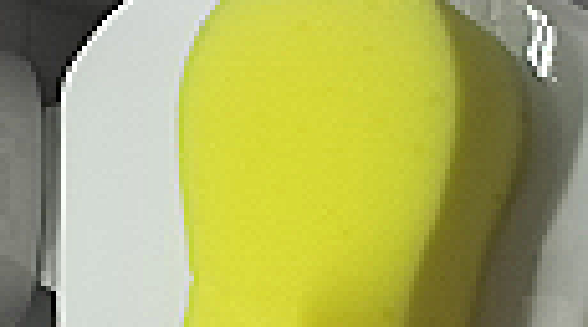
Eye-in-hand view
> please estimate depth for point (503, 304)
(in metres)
0.158 metres from the camera.
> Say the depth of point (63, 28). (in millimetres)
I'd say 640 millimetres.
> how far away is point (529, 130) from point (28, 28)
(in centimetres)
Looks like 66.7 centimetres.
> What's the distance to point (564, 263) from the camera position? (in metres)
That's 0.149 metres.
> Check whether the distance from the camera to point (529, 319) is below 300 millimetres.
Yes
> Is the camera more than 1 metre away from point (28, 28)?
No
